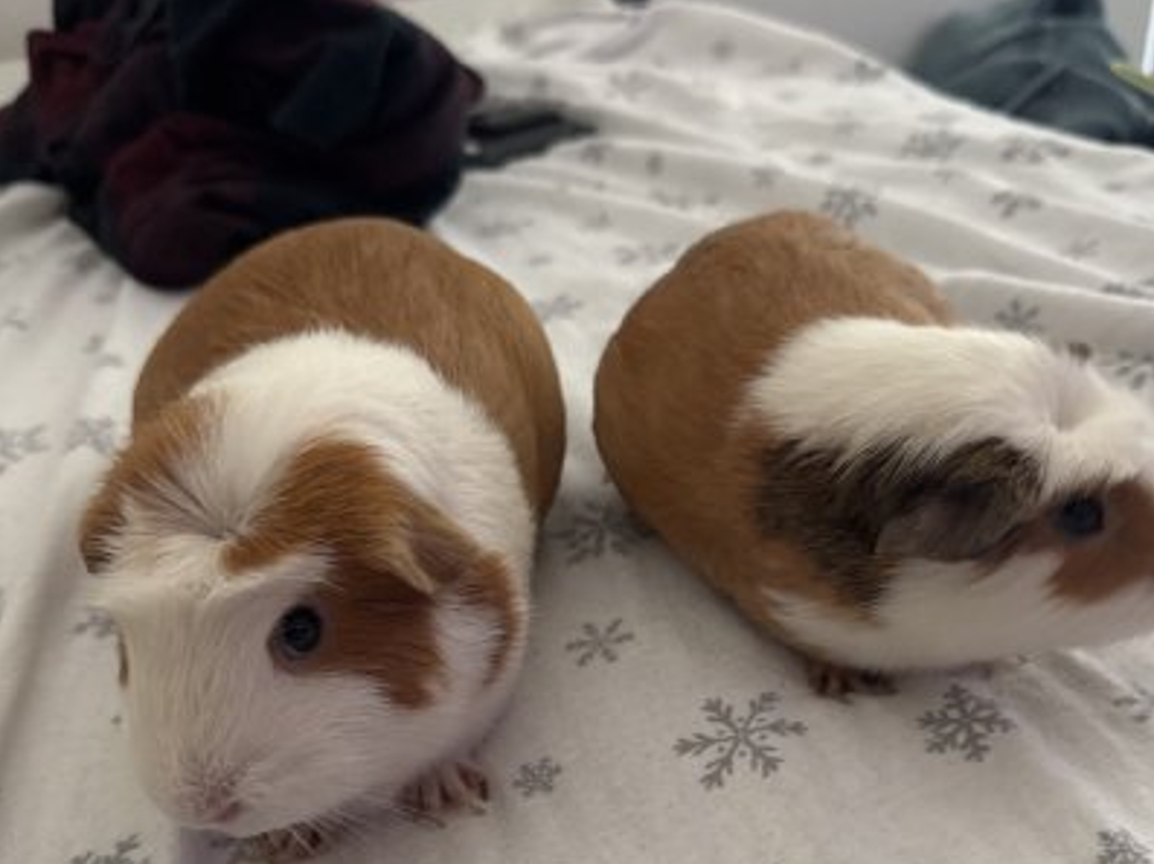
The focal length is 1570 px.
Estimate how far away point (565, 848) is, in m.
0.406
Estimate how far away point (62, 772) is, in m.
0.440
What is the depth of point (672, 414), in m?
0.470
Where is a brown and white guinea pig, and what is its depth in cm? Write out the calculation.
Position in the image: (329, 533)
Edge pixels: (260, 848), (399, 225)
Span in pixels = √((399 − 260)² + (848 − 225)²) = 638 px
Actual span ≈ 16.0 cm
Depth = focal length × actual span / span in pixels = 1570 × 16.0 / 638 = 39.4 cm
